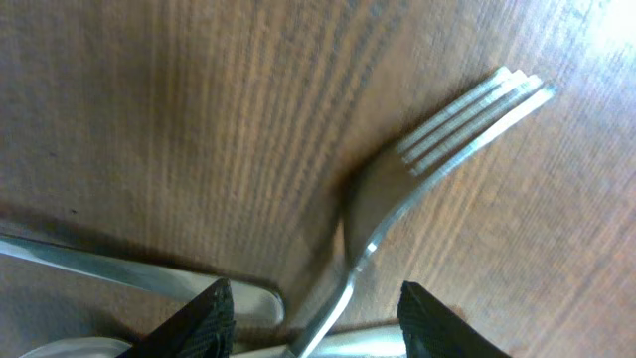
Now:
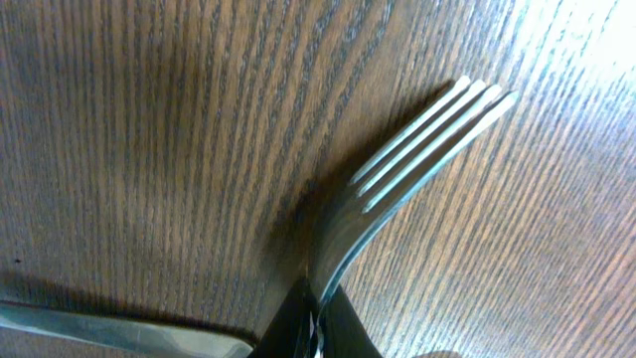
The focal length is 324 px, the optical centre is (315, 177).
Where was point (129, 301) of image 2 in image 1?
[169, 251]
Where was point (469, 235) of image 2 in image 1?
[476, 197]
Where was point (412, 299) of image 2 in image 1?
[421, 257]
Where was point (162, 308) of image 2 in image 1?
[197, 258]
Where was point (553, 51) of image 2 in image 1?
[556, 29]
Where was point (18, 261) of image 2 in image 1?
[74, 211]
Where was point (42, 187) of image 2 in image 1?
[98, 145]
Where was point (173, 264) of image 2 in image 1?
[209, 217]
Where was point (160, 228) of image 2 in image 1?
[199, 184]
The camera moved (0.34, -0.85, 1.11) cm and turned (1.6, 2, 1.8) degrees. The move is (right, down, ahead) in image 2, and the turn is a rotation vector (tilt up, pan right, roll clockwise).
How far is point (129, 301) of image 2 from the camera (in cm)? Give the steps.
Same point in image 1: (169, 251)
Lens distortion: small
With the camera's turn undone = (169, 251) rotated by (-1.6, -2, -1.8) degrees = (157, 267)
Shift in y = 267 - 301 = -34 px
Pixels from centre = 267 - 177 = 90 px
Depth = (focal length · move down - pixels from centre · move ahead) / shift = (324 · (-0.85) - 90 · 1.11) / (-34) = (-275.4 - 99.9) / (-34) = -375.3 / (-34) = 11.0 cm
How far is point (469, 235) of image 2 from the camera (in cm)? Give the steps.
Same point in image 1: (476, 197)
Lens distortion: small
With the camera's turn undone = (476, 197) rotated by (-1.6, -2, -1.8) degrees = (463, 201)
Shift in y = 201 - 235 = -34 px
Pixels from centre = 201 - 177 = 24 px
Depth = (focal length · move down - pixels from centre · move ahead) / shift = (324 · (-0.85) - 24 · 1.11) / (-34) = (-275.4 - 26.64) / (-34) = -302.04 / (-34) = 8.9 cm
